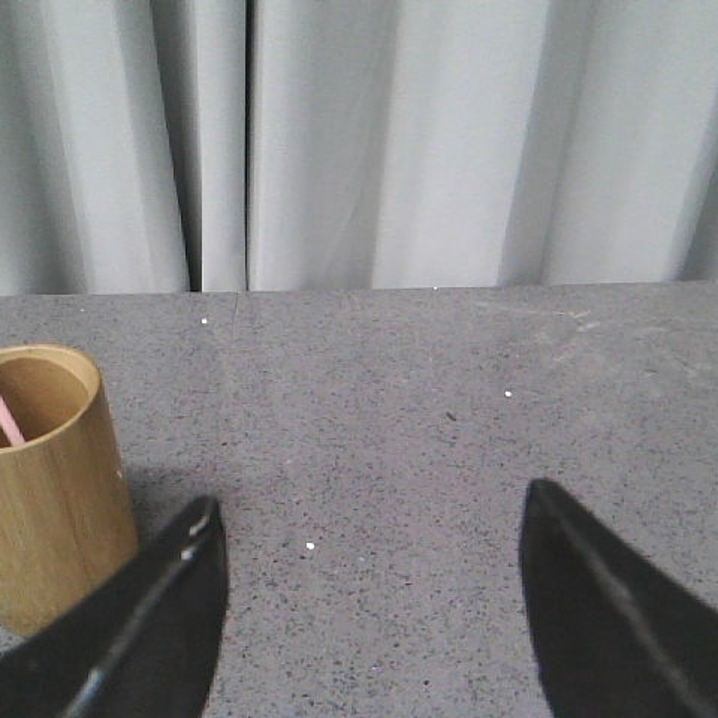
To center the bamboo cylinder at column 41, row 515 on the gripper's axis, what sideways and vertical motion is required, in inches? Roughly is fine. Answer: It's 6 in to the left and 5 in down.
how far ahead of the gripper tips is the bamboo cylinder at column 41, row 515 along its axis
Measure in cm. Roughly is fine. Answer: That'd be 18 cm.
